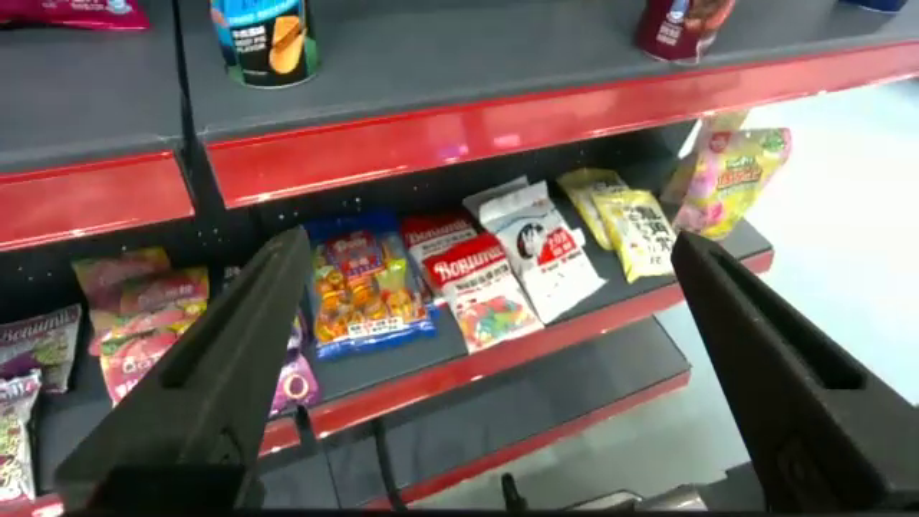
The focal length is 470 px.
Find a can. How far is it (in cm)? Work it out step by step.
Pixel: (266, 30)
Opposite edges: (220, 43), (315, 43)
Size in pixels = 315 - 220 = 95 px
Real size ~ 5.9 cm
Distance = focal length * real size / size in pixels = 470 * 5.9 / 95 = 29.2 cm
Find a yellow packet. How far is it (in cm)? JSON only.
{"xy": [642, 237], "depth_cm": 81.7}
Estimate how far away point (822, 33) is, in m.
0.46
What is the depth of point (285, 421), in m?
0.58
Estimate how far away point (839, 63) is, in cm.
45.9
